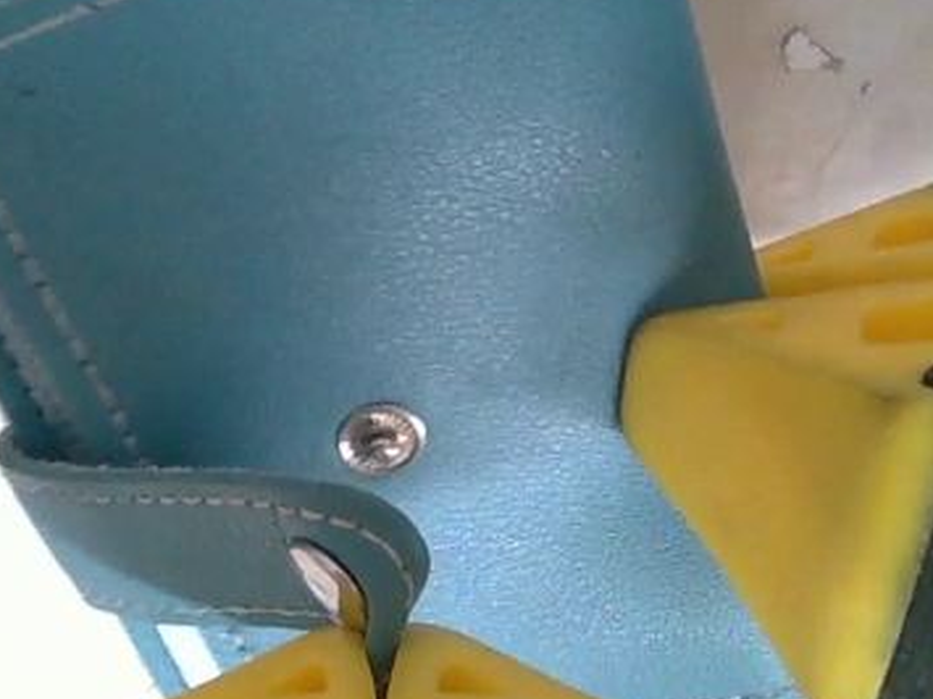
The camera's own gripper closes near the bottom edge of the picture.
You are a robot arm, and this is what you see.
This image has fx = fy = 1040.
How far ahead, along the approach direction, is the metal snap at pixel [382, 434] from the gripper fingers?
1: 7 cm
2: 1 cm
3: 4 cm
4: 2 cm
4
So if I just push forward from here, do I pass within 2.2 cm of the metal snap at pixel [382, 434]?
1: Yes
2: No
1
